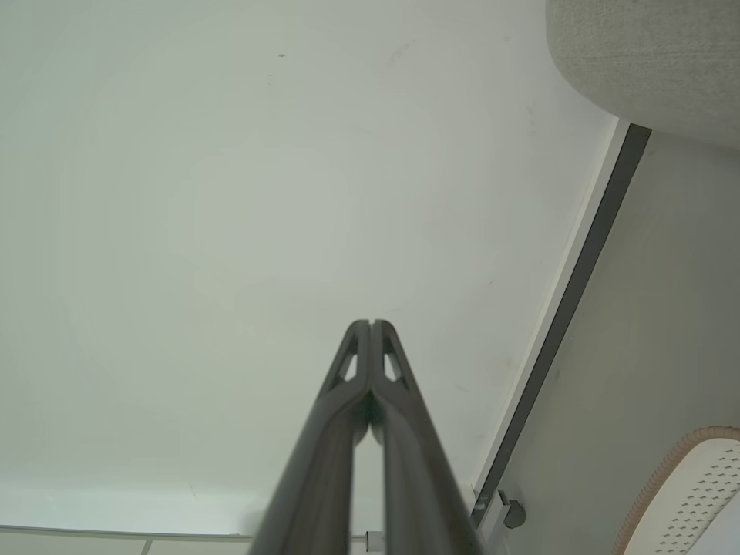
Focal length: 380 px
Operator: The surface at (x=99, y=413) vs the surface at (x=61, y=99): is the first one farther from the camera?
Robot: Yep
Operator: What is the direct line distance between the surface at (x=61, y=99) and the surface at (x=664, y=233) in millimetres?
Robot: 936 mm
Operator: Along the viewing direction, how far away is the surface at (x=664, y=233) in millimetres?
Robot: 583 mm
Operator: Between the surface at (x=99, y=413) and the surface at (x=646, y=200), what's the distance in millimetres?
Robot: 1193 mm
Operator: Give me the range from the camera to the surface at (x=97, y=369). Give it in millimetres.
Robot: 780 mm
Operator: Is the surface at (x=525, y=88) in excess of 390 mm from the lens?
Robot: Yep
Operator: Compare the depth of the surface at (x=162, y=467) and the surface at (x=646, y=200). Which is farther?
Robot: The surface at (x=162, y=467)
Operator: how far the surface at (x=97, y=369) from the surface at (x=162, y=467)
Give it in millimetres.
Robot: 336 mm
